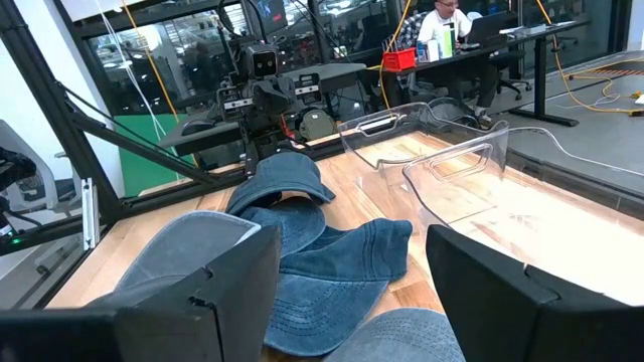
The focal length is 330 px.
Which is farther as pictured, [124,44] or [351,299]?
[124,44]

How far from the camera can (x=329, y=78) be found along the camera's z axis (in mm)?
1154

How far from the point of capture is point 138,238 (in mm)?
604

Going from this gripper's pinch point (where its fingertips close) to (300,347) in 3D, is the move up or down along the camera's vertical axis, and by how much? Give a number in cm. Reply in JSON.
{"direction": "down", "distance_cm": 11.9}

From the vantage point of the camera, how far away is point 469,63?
2762 millimetres

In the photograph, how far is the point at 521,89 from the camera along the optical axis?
3748 mm

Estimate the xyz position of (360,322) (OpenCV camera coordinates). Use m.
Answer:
(0.030, 0.131, 0.302)

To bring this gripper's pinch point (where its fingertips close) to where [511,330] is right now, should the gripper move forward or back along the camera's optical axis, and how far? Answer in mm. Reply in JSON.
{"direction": "back", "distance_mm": 43}

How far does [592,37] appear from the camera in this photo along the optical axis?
387.6 centimetres

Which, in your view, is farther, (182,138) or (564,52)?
(564,52)

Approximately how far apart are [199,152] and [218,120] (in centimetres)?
13.4

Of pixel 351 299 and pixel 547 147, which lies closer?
pixel 351 299

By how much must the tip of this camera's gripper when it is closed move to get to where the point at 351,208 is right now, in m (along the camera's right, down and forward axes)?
(0.026, 0.025, 0.409)

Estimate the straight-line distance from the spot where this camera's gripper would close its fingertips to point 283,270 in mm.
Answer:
244

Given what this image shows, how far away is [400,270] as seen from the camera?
347 mm

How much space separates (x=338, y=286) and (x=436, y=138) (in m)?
0.514

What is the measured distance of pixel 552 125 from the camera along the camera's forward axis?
291.6 centimetres

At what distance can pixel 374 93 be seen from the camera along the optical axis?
2944mm

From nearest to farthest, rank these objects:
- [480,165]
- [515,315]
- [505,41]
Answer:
1. [515,315]
2. [480,165]
3. [505,41]

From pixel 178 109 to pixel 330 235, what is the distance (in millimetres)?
3731

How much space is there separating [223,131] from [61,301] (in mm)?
723

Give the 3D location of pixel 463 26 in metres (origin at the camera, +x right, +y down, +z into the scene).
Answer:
(1.085, -1.244, 2.600)

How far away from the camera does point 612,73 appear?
363.2 centimetres

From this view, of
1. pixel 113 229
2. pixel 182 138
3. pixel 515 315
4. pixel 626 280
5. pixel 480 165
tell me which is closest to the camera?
pixel 515 315

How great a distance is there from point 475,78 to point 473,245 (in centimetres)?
343.6

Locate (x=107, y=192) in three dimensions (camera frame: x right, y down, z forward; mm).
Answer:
(-477, 25, 695)

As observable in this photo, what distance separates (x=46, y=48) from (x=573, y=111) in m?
4.921
